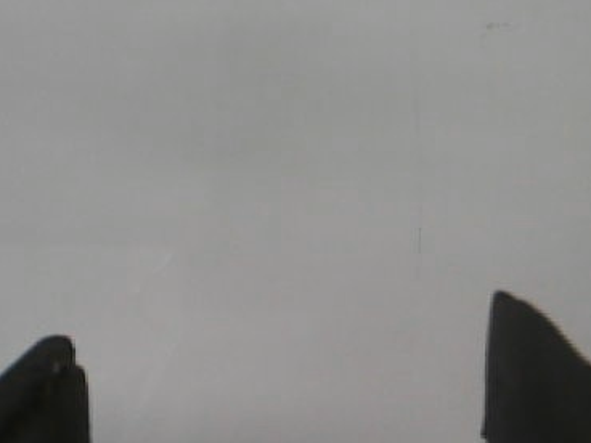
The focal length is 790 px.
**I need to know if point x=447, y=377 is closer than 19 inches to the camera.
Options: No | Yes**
Yes

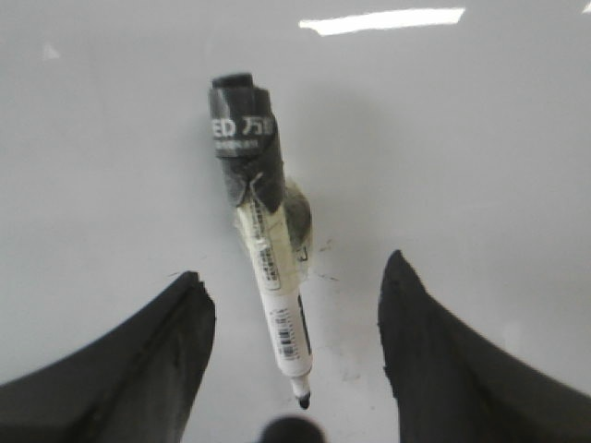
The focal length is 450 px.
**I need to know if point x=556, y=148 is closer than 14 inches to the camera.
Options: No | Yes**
Yes

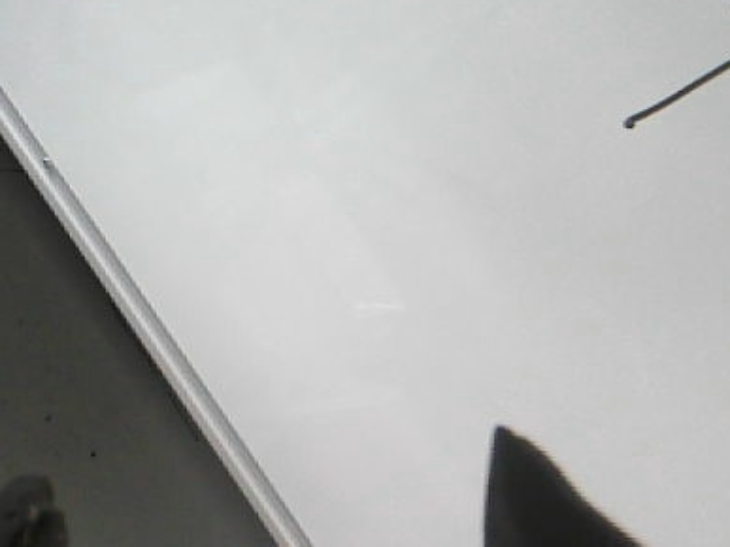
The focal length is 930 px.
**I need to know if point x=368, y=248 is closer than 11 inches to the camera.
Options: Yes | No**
No

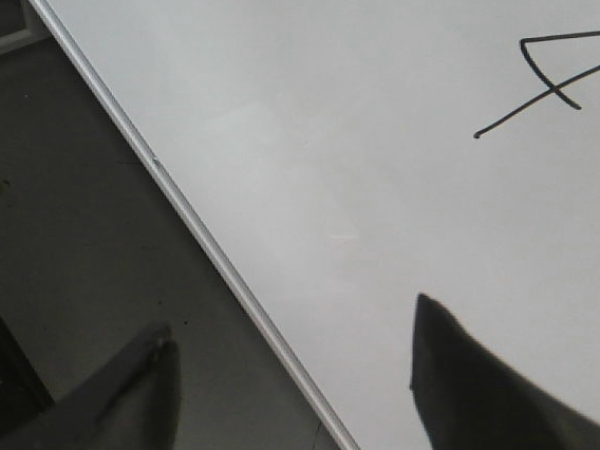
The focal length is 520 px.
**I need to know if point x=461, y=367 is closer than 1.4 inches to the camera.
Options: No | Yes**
No

